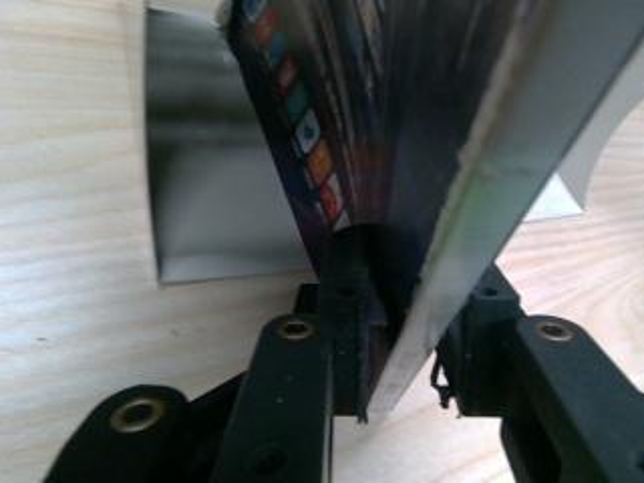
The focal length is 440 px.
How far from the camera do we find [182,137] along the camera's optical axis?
0.169 m

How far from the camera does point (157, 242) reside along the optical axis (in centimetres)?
14.4

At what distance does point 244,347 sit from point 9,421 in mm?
57

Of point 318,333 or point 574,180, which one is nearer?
point 318,333

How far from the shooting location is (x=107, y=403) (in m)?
0.063

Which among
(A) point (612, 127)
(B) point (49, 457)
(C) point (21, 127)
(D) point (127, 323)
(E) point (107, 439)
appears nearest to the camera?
(E) point (107, 439)

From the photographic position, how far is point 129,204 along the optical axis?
0.483 feet

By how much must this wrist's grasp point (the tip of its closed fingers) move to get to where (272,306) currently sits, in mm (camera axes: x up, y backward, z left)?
(-14, -33, 35)

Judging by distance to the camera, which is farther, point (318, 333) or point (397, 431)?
point (397, 431)

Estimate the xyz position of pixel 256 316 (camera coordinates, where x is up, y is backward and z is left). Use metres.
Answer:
(-0.024, -0.142, 0.020)

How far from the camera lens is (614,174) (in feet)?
0.907

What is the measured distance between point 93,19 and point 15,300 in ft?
0.409

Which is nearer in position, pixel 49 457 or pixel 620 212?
pixel 49 457

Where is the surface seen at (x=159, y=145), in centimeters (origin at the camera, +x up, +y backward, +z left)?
(3.5, -16.3, 5.8)

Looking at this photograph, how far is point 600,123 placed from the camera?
0.713ft

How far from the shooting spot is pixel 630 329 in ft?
0.657

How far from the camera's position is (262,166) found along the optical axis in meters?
0.175

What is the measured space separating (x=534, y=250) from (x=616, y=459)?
17.7 cm

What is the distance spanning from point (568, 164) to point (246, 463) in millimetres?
247

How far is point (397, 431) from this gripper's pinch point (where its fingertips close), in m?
0.058

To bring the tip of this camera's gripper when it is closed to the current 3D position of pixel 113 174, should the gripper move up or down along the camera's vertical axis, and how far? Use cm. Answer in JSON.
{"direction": "up", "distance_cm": 3.0}

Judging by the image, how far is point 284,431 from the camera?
0.052 metres

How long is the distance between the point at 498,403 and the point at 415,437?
6.5 cm

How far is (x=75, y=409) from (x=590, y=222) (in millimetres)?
252

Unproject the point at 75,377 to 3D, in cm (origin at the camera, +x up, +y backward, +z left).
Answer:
(-3.5, -11.7, 6.3)

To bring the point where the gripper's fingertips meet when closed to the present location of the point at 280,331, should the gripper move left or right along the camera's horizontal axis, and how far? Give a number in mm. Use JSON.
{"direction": "left", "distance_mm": 26}

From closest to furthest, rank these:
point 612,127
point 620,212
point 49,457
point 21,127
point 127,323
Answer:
point 49,457 < point 127,323 < point 21,127 < point 612,127 < point 620,212
